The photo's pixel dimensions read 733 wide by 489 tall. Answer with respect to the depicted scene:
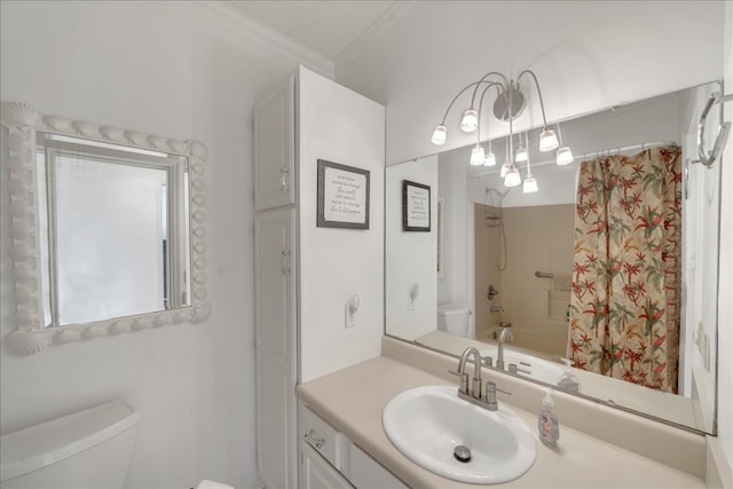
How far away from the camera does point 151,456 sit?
1.27 metres

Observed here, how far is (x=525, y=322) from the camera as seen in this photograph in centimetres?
114

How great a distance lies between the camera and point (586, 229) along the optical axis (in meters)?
1.00

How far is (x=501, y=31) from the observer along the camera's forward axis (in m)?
1.16

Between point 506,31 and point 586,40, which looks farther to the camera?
point 506,31

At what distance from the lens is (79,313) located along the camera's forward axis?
1.10 m

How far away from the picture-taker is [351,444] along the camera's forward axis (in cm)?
98

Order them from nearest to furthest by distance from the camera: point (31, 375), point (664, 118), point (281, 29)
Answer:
point (664, 118)
point (31, 375)
point (281, 29)

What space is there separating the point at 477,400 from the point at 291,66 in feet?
6.41

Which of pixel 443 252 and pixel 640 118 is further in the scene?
pixel 443 252

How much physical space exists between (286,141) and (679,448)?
1.64 metres

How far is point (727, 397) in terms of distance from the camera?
63 centimetres

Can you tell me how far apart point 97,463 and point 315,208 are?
119cm

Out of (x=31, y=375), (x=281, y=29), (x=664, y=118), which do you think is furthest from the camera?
(x=281, y=29)

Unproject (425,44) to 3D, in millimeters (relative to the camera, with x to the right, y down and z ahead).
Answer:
(288, -980, 1409)

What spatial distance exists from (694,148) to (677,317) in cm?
49

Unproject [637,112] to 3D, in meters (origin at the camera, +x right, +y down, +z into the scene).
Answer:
(0.83, -0.40, 0.88)

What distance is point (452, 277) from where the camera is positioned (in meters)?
1.36

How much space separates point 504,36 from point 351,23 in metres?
0.84

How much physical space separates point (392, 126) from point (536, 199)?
0.83 m

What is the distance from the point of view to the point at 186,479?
1.36 metres

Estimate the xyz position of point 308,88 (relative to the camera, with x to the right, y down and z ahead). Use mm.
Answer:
(-247, -665, 1230)

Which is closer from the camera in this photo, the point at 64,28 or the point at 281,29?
the point at 64,28
